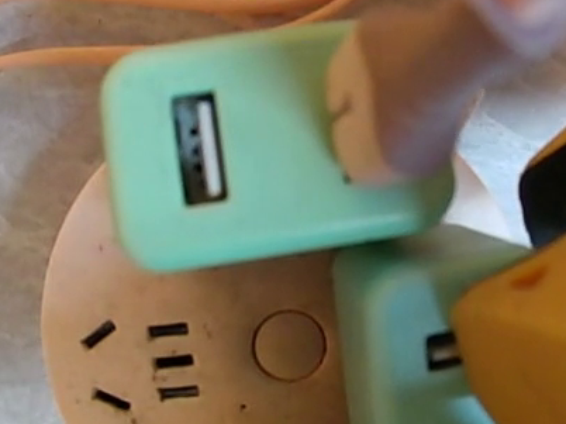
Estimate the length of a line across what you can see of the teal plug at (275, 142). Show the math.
Physical size ≈ 2.5 cm
Edge pixels: (258, 32), (292, 252)
Size in the image = √((292 - 258)² + (252 - 32)²) = 223 px
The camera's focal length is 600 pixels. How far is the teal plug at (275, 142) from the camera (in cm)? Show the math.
Depth = focal length × physical size / size in the image = 600 × 2.5 / 223 = 6.7 cm
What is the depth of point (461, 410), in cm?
7.0
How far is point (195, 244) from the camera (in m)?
0.06
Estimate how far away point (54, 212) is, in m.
0.14
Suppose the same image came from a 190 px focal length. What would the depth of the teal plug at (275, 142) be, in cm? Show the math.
Depth = focal length × physical size / size in the image = 190 × 2.5 / 223 = 2.1 cm
